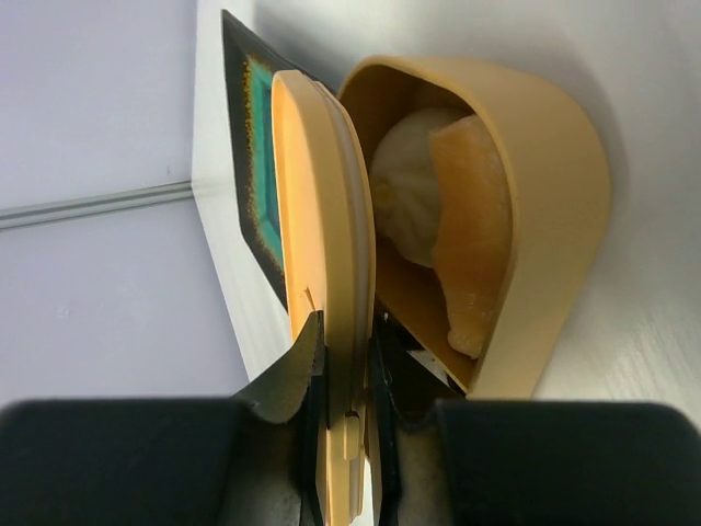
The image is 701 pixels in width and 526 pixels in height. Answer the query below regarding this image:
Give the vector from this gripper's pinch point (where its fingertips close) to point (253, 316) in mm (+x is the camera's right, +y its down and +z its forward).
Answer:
(-145, 51, 474)

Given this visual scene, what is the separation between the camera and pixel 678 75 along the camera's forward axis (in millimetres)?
99

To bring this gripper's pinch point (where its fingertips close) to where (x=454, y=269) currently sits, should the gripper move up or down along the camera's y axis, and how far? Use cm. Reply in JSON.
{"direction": "up", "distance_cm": 1.9}

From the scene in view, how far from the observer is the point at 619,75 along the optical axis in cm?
11.0

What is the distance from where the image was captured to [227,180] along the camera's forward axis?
0.561 meters

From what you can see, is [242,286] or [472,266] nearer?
[472,266]

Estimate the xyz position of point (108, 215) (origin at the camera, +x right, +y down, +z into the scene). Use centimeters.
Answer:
(-49.5, -10.5, 85.6)

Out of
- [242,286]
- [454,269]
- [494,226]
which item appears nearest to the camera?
[494,226]

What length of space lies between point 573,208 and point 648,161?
22mm

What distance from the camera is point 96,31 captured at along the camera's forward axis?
1.624 ft

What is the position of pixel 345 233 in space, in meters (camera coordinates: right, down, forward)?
(-0.002, -0.008, 0.103)

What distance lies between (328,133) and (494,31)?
7.7 centimetres

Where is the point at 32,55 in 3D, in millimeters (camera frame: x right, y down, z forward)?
(-378, -248, 497)

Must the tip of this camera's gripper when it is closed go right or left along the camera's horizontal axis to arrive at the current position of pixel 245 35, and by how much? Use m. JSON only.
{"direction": "left", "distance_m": 0.070}

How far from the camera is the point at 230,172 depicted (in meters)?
0.537

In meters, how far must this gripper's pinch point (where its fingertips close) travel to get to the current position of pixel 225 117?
0.421

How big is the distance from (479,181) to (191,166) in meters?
0.834

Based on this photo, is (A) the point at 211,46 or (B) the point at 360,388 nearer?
(B) the point at 360,388

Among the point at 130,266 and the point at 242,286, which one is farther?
the point at 130,266

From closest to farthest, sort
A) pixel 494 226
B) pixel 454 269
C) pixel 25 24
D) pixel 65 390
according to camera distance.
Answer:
pixel 494 226, pixel 454 269, pixel 25 24, pixel 65 390

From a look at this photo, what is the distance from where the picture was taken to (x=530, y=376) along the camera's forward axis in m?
0.150

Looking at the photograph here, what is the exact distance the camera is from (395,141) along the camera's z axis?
0.156m

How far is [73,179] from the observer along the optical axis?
0.757 meters

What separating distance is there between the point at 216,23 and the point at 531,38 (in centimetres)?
40.8

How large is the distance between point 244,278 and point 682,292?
1.820 ft

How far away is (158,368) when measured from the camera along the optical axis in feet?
2.666

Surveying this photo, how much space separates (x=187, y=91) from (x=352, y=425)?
2.155 ft
